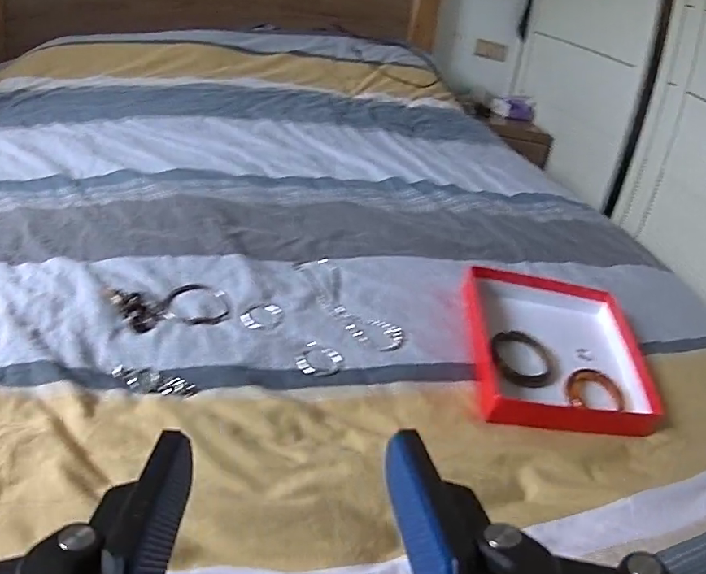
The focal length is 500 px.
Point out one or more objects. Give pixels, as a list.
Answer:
- thin hoop (198, 305)
- silver necklace (363, 325)
- amber bangle (592, 390)
- dark bangle (523, 366)

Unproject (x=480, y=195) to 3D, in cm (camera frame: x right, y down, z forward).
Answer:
(23.8, -16.9, 89.7)

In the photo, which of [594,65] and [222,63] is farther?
[594,65]

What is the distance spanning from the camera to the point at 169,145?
0.860m

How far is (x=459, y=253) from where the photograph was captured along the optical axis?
68.5 centimetres

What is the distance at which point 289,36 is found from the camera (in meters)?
1.612

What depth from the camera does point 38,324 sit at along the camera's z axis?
16.57 inches

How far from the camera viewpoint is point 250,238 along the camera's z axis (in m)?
0.622

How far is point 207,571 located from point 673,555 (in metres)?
0.384

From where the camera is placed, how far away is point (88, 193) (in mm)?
663

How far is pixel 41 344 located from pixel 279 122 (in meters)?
0.809

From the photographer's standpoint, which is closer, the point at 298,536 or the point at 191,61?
the point at 298,536

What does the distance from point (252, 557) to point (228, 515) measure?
0.035 m

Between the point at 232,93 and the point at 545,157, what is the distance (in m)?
1.399

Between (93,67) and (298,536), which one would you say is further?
(93,67)

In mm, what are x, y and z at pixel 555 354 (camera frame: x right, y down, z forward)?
(236, 75, 541)

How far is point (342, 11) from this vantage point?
5.847ft

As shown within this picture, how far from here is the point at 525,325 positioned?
0.574 meters
